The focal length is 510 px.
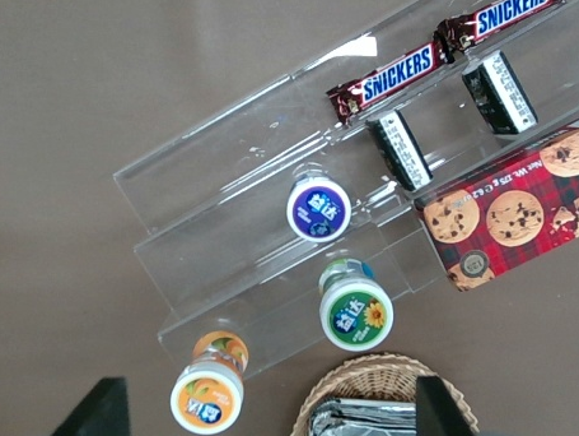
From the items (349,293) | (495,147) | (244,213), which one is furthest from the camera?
(244,213)

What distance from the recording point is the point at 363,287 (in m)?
0.367

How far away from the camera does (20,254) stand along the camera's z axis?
0.603 m

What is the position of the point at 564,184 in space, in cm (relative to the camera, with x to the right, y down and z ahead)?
(21.8, -2.7, 39.3)

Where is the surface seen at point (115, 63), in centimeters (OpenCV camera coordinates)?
(-19.0, -16.9, 55.8)

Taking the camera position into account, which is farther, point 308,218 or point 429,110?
point 429,110

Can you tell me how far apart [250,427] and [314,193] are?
0.383 m

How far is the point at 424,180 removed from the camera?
17.34 inches

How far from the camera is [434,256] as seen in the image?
1.452 feet

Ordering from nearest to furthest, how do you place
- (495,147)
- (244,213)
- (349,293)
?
(349,293)
(495,147)
(244,213)

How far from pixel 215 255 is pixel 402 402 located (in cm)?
28.5

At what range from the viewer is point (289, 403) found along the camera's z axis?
0.630m

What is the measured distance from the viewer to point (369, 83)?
0.443m

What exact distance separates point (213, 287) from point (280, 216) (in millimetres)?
116

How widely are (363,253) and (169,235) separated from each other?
22.2 cm

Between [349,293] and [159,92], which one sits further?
[159,92]

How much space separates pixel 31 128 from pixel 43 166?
0.044m

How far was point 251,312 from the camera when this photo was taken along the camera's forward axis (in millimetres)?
555

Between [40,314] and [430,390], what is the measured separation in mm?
595

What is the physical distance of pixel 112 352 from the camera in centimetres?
62.6

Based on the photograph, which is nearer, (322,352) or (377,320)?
(377,320)

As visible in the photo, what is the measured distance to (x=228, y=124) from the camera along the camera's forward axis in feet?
1.842

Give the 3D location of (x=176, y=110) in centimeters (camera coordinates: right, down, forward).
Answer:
(-12.6, -12.0, 56.4)
